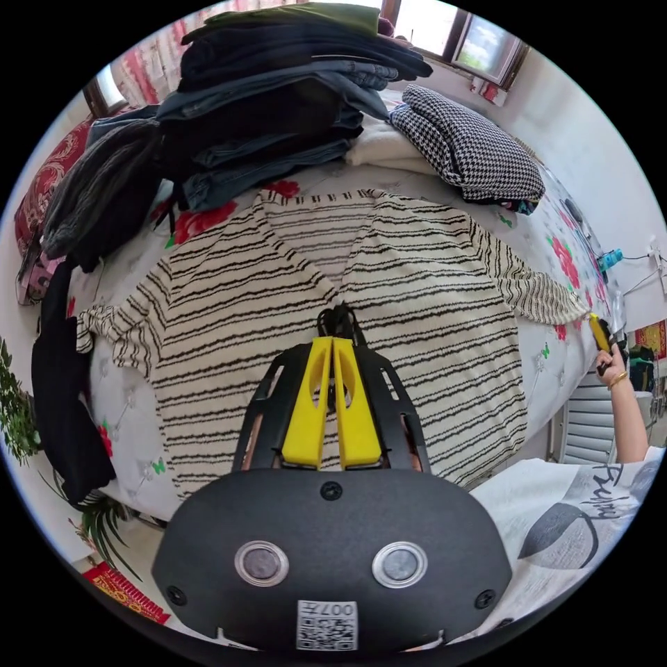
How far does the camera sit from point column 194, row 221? Roughly 282 mm.
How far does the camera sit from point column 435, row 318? Roughly 254 mm.
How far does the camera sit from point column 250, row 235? Roughly 275 mm.
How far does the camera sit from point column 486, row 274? Roughly 284 mm.
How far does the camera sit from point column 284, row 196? Roughly 295 mm.
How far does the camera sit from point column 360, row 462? Roughly 61 mm.
